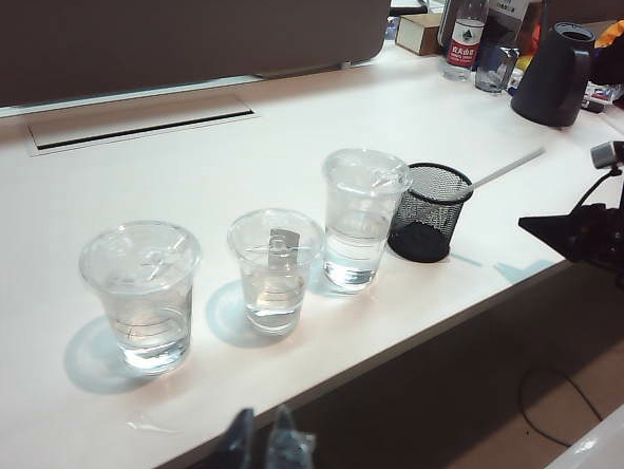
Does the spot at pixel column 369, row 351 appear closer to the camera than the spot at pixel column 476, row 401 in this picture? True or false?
true
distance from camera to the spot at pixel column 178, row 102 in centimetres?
~93.6 cm
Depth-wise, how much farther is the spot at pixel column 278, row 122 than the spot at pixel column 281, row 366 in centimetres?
~43.6 cm
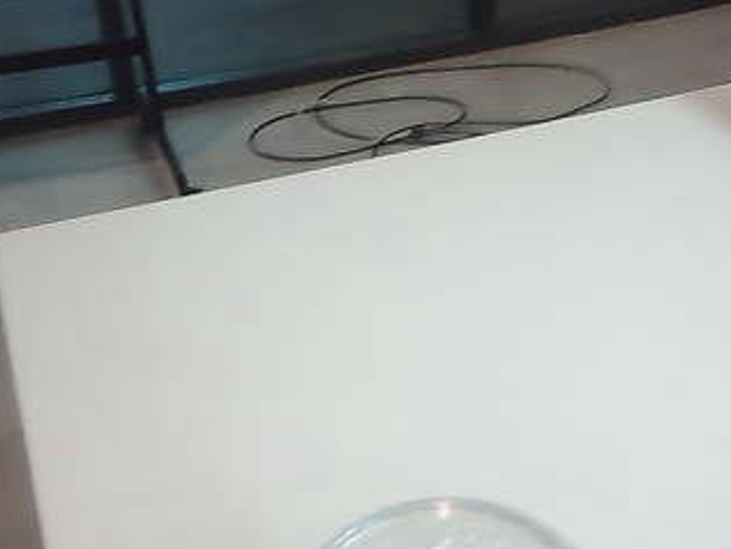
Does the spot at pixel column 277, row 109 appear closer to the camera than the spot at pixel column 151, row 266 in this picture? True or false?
false
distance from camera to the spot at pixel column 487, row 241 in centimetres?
~75.4 cm
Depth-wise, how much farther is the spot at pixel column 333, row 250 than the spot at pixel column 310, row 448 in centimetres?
~18.5 cm
